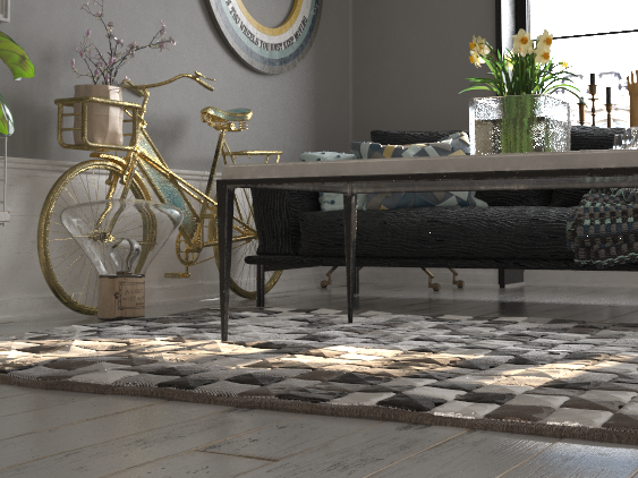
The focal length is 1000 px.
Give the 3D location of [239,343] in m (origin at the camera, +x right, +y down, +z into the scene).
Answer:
(-0.23, 0.30, 2.95)

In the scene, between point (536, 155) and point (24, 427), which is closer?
point (24, 427)

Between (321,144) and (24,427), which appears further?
(321,144)

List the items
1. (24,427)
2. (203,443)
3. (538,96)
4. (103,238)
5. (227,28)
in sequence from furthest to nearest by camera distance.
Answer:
(227,28) > (103,238) > (538,96) > (24,427) > (203,443)

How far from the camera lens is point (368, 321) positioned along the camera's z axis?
342 cm

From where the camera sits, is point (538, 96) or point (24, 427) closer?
point (24, 427)

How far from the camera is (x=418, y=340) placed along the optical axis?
2.81 meters

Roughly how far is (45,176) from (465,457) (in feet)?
9.25

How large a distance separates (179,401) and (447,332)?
1262mm

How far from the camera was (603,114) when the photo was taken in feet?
118

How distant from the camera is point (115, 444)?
1608 millimetres

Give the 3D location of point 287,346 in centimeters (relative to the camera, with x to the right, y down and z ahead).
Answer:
(-8, 28, 270)

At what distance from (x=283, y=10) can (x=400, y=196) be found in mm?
1677

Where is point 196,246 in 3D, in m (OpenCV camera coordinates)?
(-0.52, 0.03, 4.38)

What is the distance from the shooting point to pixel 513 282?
18.2ft

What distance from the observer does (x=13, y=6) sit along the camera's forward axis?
3.78m

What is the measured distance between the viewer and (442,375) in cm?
213

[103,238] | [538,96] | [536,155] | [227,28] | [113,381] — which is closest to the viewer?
[113,381]

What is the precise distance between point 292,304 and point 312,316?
856mm

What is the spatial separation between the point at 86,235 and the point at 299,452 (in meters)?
2.19

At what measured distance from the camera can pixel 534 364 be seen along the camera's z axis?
231 cm

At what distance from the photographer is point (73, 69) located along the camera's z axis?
12.6 feet

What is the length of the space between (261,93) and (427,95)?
106 centimetres
